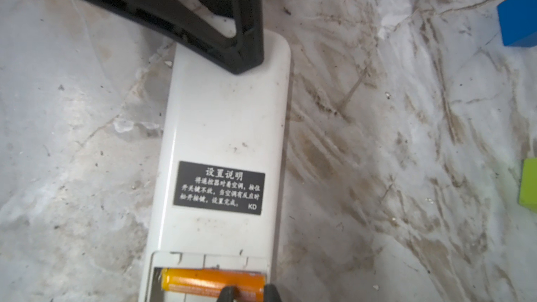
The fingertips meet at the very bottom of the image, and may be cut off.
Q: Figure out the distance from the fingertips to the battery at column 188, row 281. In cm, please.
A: 2.3
